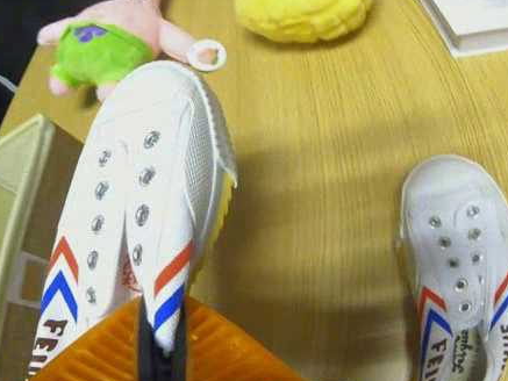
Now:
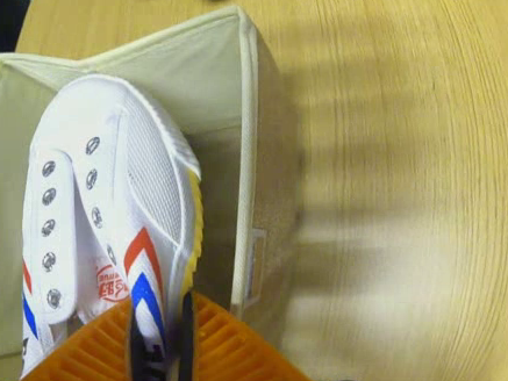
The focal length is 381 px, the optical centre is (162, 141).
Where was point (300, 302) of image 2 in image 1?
out of view
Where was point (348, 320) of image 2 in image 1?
out of view
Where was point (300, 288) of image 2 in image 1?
out of view
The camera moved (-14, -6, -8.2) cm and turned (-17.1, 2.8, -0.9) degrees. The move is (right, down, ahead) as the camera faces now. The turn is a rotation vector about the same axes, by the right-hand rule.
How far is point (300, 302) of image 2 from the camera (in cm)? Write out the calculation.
In image 1: out of view, so can't triangulate
Estimated depth ≈ 30.5 cm
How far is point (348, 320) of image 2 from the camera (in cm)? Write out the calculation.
In image 1: out of view, so can't triangulate
Estimated depth ≈ 27.5 cm
